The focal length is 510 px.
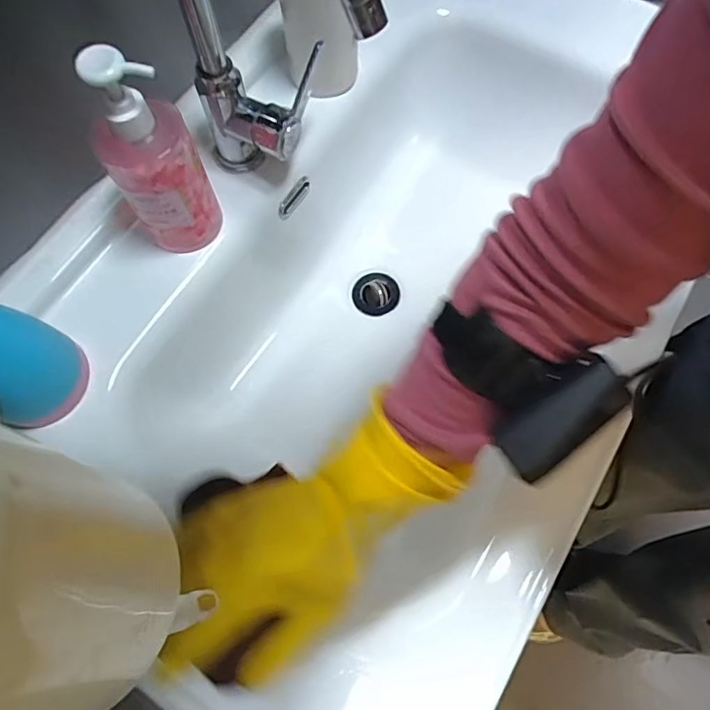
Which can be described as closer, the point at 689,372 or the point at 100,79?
the point at 100,79

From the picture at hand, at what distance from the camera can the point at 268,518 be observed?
13.44 inches

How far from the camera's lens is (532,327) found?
25.4 cm

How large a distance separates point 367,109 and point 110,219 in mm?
310

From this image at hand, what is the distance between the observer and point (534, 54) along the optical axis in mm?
634

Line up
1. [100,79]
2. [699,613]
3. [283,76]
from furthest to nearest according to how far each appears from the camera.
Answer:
[699,613]
[283,76]
[100,79]

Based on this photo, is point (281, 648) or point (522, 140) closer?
point (281, 648)

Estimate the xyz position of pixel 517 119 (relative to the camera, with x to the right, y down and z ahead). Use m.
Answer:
(0.220, -0.319, 0.686)

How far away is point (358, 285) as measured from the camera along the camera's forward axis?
2.083 feet

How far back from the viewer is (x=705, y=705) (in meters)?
1.196

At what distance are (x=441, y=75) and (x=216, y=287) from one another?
385mm

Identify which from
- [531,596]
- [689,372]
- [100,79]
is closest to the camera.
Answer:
[100,79]

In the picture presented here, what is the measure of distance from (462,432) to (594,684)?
136.0 centimetres

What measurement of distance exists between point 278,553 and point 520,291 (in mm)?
214

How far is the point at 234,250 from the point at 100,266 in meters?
0.126

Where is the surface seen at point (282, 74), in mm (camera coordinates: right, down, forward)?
(-80, -311, 561)

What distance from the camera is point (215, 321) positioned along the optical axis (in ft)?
1.680

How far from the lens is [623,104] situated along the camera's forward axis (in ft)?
0.656

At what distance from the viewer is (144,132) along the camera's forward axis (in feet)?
1.218

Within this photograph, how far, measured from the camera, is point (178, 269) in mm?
483

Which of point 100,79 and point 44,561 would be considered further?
point 44,561

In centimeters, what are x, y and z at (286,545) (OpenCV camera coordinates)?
(-4.3, 12.0, 31.9)

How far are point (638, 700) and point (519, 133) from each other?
4.434ft
